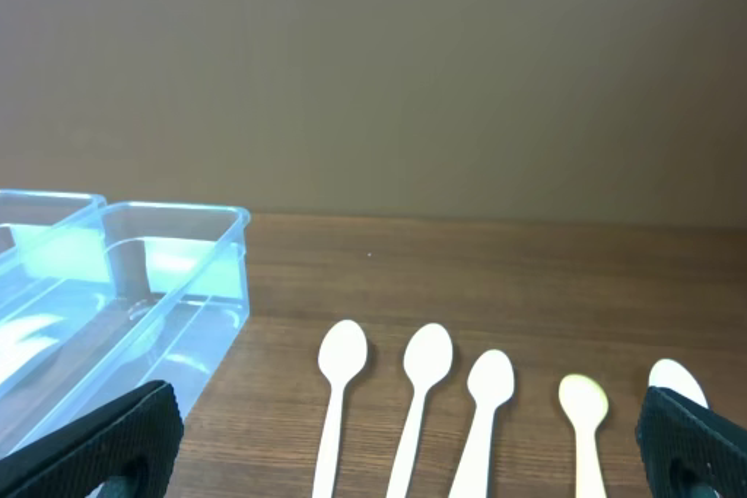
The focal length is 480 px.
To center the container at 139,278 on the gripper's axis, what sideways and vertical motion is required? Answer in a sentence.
Aligning the claw with the container at 139,278 in gripper coordinates takes 25.5 cm left and 15.0 cm down.
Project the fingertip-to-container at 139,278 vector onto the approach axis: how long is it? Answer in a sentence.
Along the gripper's pointing direction, the container at 139,278 lies ahead of the fingertips by 31.0 cm.
